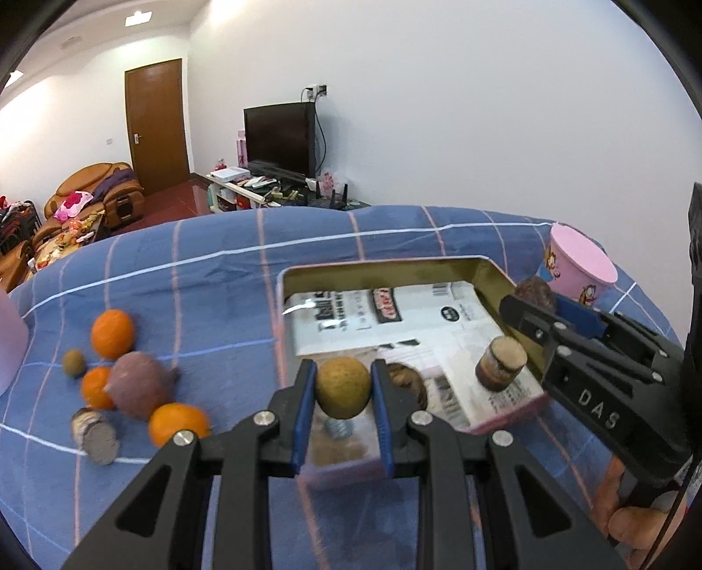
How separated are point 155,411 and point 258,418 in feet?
0.335

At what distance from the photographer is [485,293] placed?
25.0 centimetres

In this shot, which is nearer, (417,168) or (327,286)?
(327,286)

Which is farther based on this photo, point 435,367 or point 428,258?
point 428,258

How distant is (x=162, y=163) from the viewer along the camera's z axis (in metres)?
2.944

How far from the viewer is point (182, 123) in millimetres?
2831

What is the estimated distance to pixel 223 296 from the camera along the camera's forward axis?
0.223m

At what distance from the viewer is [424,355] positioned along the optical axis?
0.202 meters

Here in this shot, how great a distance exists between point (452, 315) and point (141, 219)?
3.368m

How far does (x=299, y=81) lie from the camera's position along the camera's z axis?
1.252 metres

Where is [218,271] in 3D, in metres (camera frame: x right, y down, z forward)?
(-0.113, -0.026, 0.224)

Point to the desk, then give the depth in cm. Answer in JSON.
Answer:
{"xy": [210, 281], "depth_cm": 22.2}

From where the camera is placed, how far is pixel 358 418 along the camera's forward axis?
0.530ft

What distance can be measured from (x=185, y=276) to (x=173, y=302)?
26 mm

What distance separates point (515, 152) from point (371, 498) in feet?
3.505

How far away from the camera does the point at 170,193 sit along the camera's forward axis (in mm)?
3022

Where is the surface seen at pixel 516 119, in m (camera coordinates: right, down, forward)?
(0.616, -0.643, 0.643)

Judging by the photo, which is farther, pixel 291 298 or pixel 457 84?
pixel 457 84
